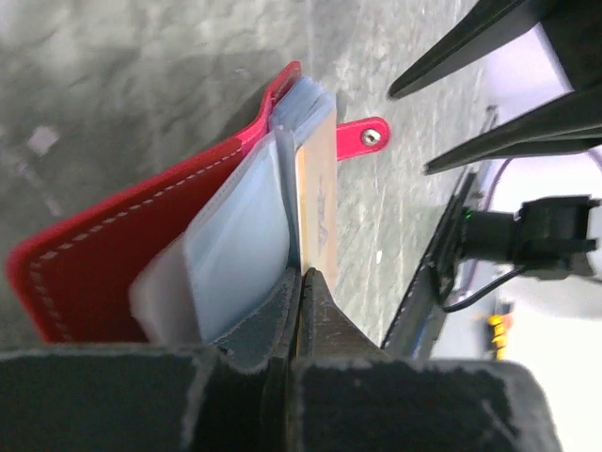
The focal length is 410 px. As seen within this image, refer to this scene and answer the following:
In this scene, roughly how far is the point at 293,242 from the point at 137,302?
0.172 ft

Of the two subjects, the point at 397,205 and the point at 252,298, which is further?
the point at 397,205

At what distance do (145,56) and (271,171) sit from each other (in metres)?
0.061

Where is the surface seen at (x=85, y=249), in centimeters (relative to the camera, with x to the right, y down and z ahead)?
(-4.7, 0.5, 9.0)

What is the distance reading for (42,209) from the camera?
0.117 m

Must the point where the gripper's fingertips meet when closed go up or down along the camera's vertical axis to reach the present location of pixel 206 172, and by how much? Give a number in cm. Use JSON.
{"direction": "up", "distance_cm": 3.3}

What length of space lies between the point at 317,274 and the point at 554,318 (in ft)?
3.442

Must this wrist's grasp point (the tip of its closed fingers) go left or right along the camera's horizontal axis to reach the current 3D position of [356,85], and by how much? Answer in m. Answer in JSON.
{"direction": "right", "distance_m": 0.034}

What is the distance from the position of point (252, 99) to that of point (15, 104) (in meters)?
0.093

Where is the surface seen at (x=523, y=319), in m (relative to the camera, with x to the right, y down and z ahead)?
(0.560, 0.235, 0.985)

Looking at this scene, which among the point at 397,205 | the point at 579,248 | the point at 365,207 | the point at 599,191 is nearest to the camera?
the point at 365,207

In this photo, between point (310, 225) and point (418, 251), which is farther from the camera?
point (418, 251)

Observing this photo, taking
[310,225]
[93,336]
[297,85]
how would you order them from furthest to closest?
1. [297,85]
2. [310,225]
3. [93,336]

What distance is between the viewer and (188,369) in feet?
0.110

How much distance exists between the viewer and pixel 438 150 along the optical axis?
42.0 centimetres

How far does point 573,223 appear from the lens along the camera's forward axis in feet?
1.328

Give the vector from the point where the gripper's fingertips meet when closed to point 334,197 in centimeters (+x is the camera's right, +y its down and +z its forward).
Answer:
(1.2, -3.0, 2.2)

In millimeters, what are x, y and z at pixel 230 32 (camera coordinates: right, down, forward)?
(-29, -79, 168)

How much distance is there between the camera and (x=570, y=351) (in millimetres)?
943

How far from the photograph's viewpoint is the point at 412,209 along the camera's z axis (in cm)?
37.0

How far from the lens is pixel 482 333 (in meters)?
0.776

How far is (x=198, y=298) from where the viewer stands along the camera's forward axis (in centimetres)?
10.2

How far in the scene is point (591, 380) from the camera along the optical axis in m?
0.926

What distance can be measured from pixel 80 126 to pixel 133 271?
0.174 ft

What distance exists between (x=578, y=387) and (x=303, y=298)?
3.728ft

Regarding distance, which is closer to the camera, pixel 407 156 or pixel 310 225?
pixel 310 225

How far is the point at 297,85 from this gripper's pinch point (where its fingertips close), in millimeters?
79
